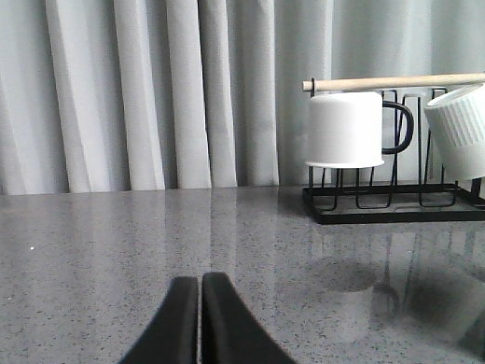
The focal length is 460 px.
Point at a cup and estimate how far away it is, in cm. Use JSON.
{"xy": [343, 119], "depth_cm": 54.3}
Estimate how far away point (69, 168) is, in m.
0.789
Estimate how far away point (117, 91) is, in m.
0.774
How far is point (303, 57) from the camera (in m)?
0.783
